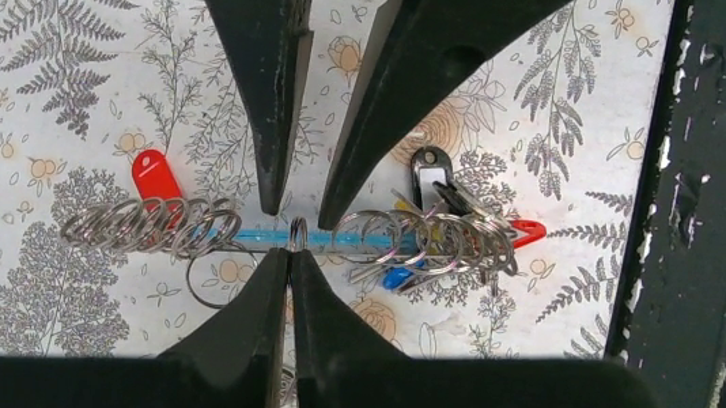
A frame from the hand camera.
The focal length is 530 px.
Q1. Quick sanity check: is the red tag at (x=152, y=174) closer than 7 centimeters to the end effector tips? Write 1 for yes and 0 for no.
A1. 0

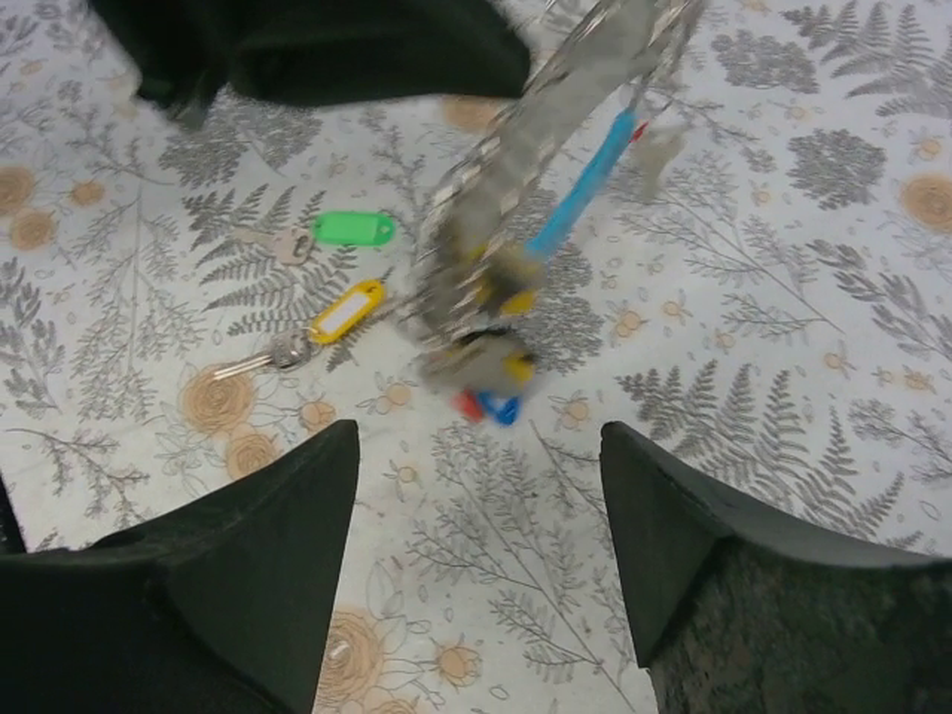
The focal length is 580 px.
Q2. Quick sanity check: is the blue tag at (x=503, y=412) closer than 10 centimeters to the end effector tips? Write 1 for yes and 0 for no.
A2. 0

